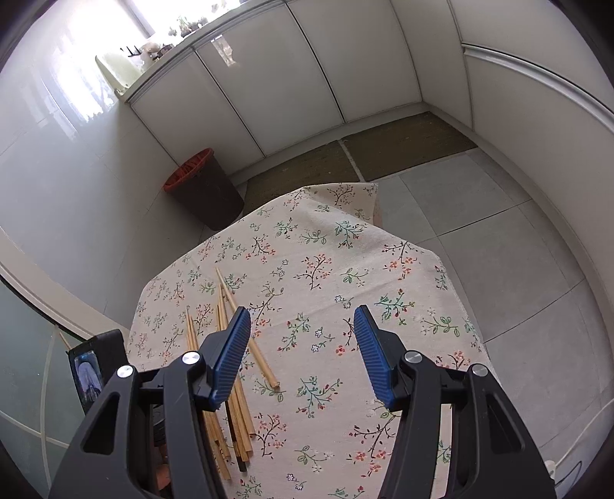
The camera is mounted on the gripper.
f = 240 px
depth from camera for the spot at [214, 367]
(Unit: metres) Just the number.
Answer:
0.074
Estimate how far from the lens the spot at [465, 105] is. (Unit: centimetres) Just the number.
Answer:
54.3
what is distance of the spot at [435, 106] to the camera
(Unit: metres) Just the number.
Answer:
0.759
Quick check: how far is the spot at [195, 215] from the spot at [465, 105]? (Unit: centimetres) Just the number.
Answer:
116.4
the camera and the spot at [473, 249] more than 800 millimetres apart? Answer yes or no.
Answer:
No
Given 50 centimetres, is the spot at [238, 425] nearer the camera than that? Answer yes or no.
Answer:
Yes
